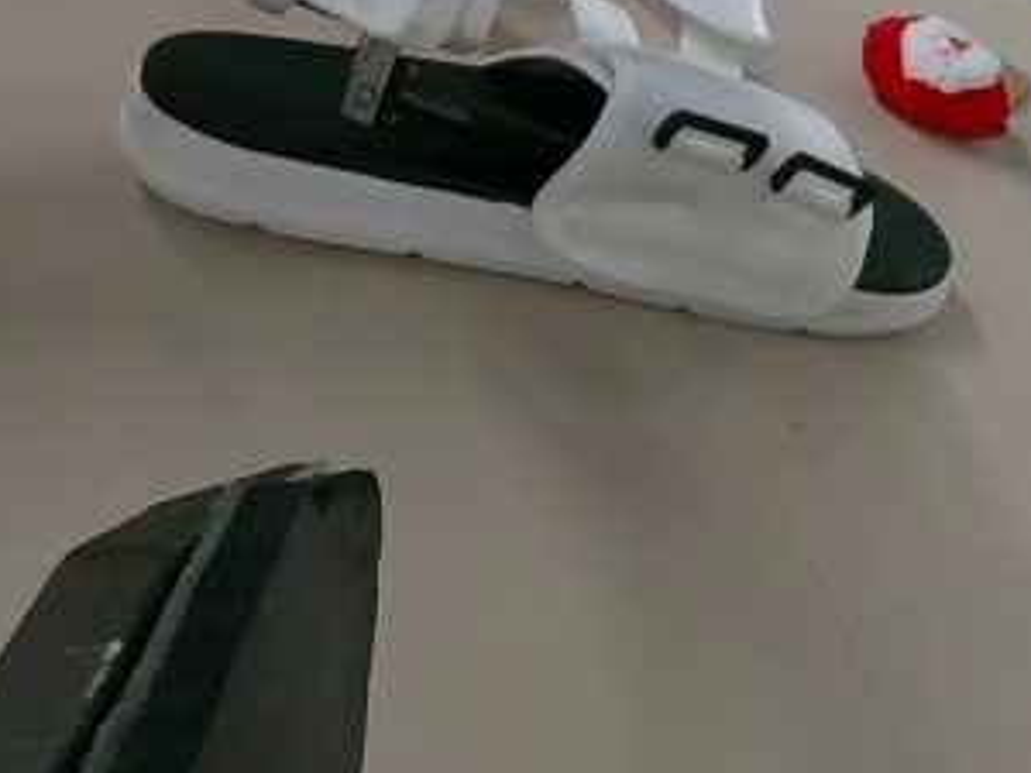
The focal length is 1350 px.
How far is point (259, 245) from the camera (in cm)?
37.6
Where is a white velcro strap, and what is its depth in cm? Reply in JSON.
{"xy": [678, 204], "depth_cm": 39.8}
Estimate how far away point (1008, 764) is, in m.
0.32
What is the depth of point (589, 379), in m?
0.38
